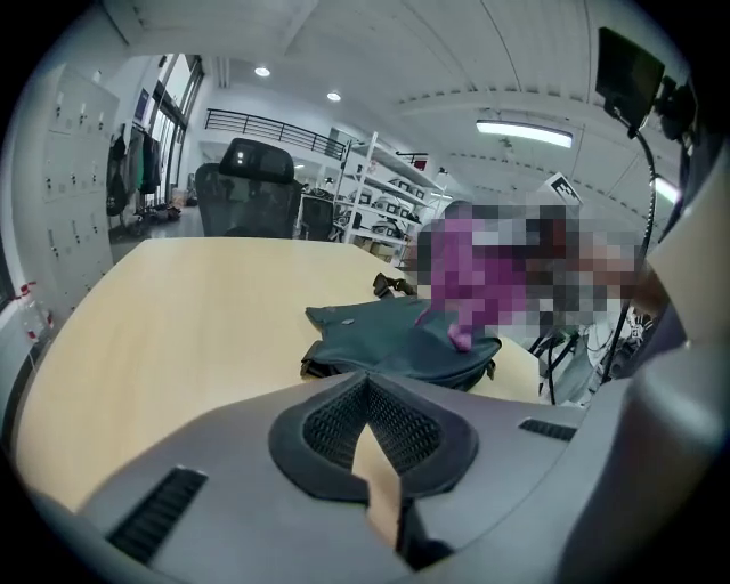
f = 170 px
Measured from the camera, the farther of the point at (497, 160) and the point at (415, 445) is the point at (497, 160).
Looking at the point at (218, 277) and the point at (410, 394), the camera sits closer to the point at (410, 394).
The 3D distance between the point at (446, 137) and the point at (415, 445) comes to 399.6 centimetres.
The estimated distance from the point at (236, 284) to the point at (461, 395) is 43.4 centimetres.
